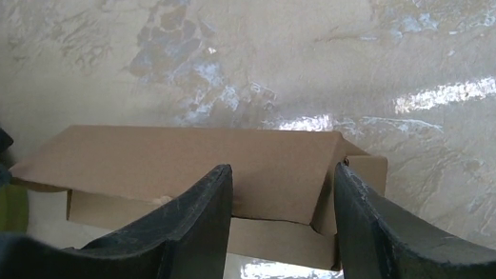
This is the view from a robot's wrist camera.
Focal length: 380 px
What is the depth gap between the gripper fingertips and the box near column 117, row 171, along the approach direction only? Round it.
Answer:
~2 cm.
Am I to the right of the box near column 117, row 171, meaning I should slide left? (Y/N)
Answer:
Y.
